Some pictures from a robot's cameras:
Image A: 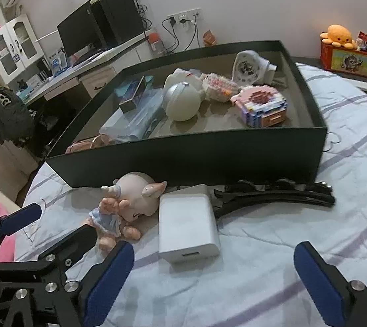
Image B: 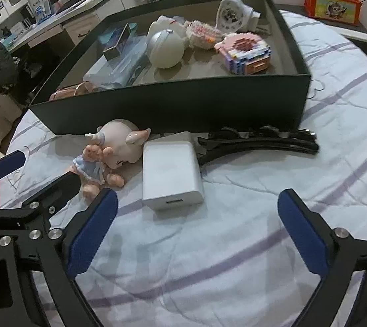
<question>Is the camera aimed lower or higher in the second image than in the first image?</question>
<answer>lower</answer>
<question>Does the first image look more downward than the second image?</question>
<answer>no</answer>
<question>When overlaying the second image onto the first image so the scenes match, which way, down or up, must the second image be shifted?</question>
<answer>down</answer>
